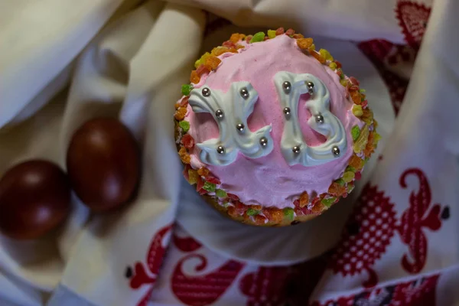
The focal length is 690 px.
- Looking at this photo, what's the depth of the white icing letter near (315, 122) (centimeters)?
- Looks like 35.4 cm.
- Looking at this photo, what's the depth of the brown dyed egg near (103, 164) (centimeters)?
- Looks like 41.7 cm.
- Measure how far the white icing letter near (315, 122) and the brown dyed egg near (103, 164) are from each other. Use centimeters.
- I'd say 13.7 cm.
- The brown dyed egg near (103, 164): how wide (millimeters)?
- About 45 mm across.
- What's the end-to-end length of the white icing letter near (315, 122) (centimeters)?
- Looks like 4.9 cm.
